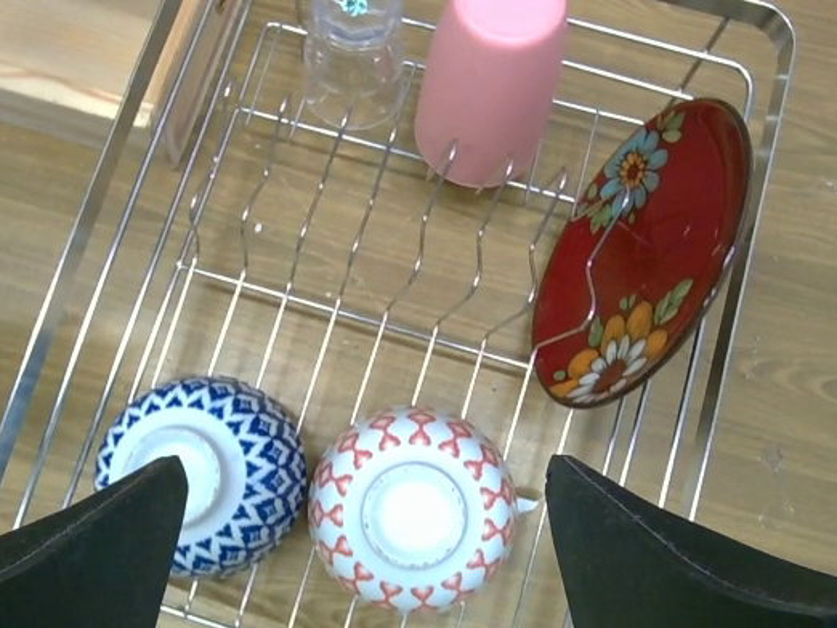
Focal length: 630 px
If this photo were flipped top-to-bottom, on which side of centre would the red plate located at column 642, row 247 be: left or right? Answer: Right
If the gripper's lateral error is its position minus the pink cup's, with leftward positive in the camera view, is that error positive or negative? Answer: Positive
